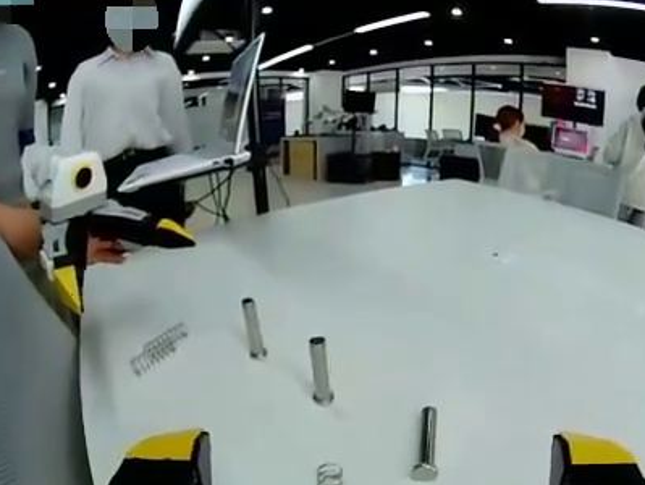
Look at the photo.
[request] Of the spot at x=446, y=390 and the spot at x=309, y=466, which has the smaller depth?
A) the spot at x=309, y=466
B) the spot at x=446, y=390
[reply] A
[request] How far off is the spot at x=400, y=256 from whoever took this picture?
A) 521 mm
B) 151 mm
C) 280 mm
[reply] A
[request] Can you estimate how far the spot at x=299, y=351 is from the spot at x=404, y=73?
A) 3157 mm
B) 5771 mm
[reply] B
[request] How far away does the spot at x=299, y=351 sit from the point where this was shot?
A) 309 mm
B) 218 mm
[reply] A
